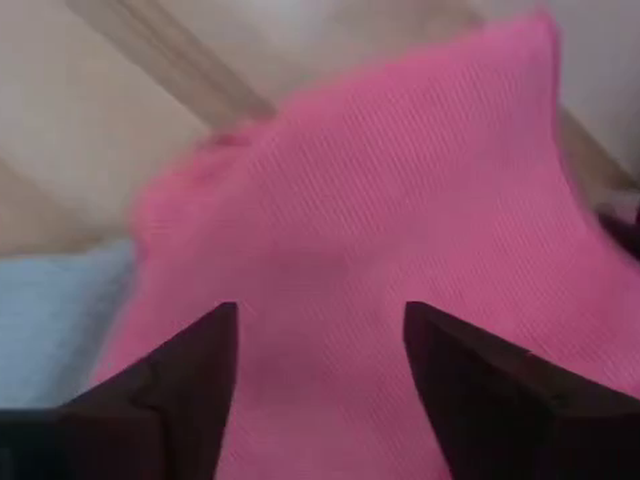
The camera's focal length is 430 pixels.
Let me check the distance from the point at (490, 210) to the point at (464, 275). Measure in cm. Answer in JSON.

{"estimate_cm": 2.3}

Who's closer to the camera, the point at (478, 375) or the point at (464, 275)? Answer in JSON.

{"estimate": "point at (478, 375)"}

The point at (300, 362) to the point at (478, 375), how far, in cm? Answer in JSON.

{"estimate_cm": 7.0}

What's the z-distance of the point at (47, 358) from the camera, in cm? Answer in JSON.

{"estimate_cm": 13.4}

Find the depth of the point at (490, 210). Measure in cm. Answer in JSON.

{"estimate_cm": 14.5}

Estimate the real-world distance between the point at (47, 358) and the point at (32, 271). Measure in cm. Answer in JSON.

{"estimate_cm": 2.9}

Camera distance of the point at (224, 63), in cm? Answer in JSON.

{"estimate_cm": 14.5}

